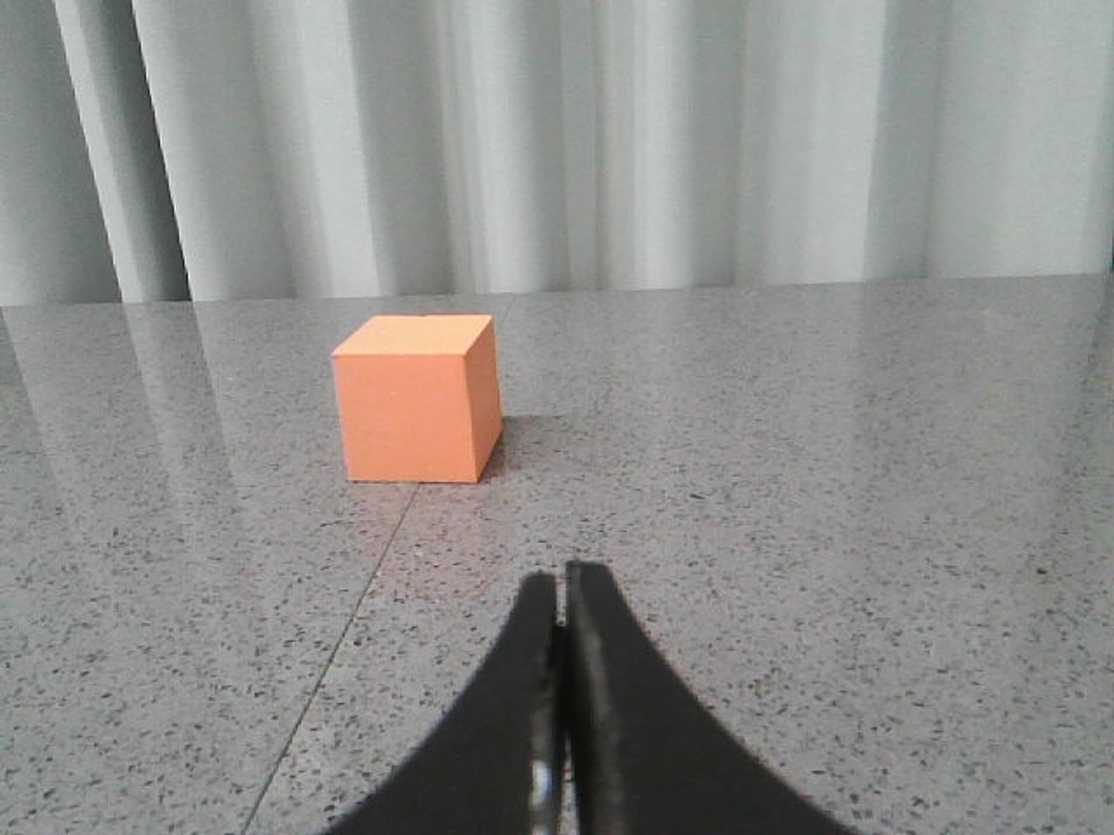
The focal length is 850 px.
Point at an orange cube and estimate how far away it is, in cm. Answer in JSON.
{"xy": [420, 397], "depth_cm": 37.7}
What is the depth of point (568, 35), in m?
0.646
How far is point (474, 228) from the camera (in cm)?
71.8
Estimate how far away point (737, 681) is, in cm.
25.6
